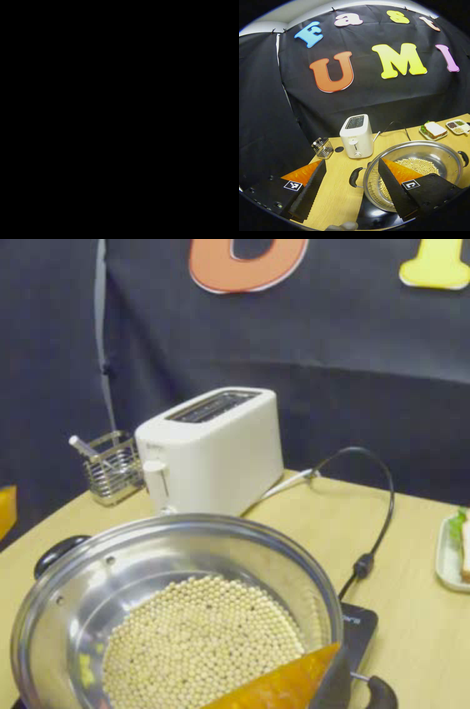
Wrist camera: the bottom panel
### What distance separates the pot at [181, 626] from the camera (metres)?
0.309

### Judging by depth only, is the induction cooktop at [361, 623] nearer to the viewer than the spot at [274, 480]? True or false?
True.

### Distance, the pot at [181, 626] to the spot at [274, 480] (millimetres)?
408

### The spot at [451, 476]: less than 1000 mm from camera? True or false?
True.

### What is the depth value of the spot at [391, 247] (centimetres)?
53.8

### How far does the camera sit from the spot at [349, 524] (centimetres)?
54.6

